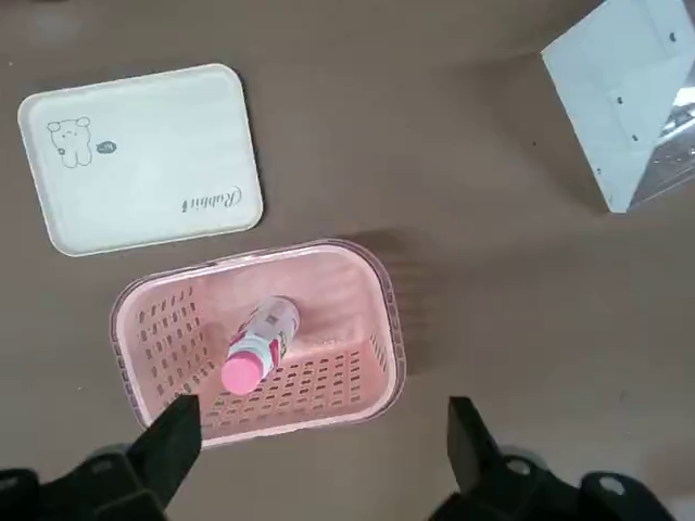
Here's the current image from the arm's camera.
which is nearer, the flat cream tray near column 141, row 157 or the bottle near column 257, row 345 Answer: Pretty sure it's the bottle.
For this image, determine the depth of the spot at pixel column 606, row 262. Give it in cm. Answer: I'd estimate 59.1cm.
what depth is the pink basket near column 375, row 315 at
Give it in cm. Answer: Roughly 45.2cm.
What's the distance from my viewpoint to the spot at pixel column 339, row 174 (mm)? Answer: Roughly 578mm from the viewpoint.
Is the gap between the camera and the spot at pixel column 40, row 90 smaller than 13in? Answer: no
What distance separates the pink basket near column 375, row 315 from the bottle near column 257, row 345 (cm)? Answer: Looks like 12.6cm.
